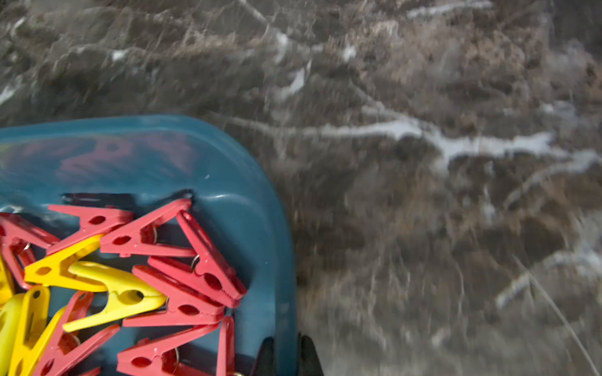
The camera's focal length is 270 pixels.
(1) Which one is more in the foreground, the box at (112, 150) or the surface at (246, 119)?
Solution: the box at (112, 150)
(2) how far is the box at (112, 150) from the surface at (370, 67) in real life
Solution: 15.0 centimeters
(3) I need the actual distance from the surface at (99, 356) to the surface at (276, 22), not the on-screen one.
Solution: 21.5 centimeters
